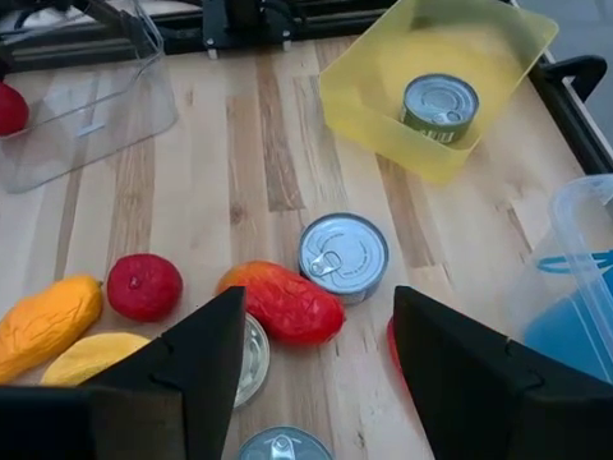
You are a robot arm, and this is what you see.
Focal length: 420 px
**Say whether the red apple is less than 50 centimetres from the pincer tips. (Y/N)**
Y

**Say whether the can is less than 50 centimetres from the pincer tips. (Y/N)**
Y

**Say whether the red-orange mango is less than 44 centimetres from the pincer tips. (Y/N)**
Y

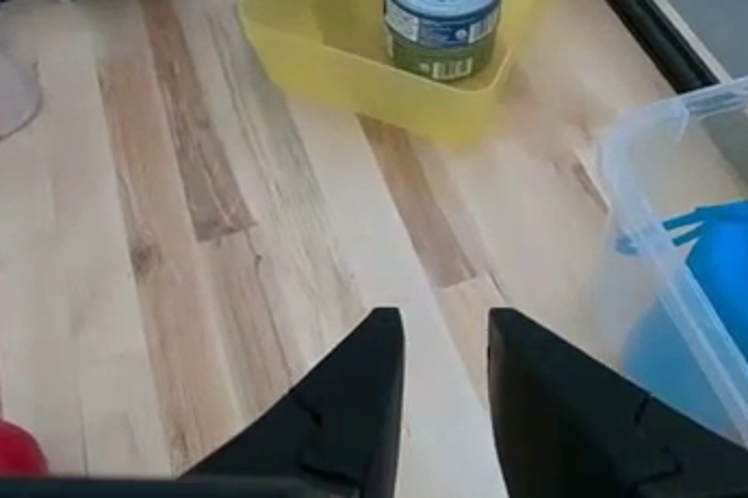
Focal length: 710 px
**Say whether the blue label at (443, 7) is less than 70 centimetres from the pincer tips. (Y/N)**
Y

